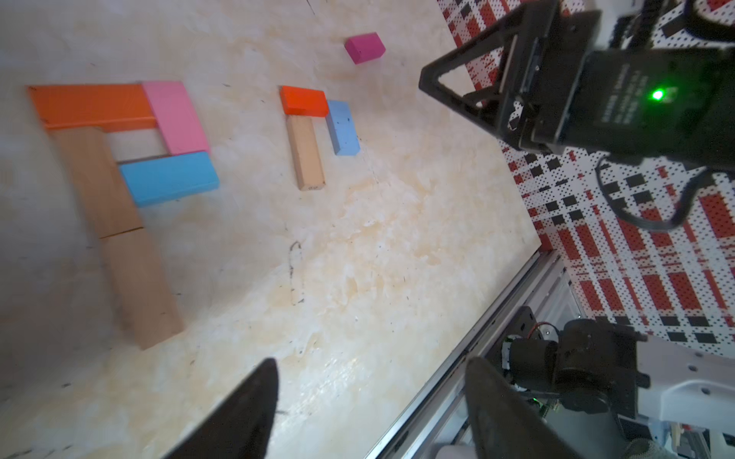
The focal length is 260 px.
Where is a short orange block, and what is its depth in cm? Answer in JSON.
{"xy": [304, 102], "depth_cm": 28.9}
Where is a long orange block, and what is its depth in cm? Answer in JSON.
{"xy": [113, 107], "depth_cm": 19.0}
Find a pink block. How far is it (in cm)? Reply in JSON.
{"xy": [177, 118], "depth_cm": 21.2}
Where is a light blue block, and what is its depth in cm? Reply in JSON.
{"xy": [164, 179], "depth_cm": 19.8}
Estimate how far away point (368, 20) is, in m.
0.41
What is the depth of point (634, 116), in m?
0.14
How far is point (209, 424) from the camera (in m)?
0.07
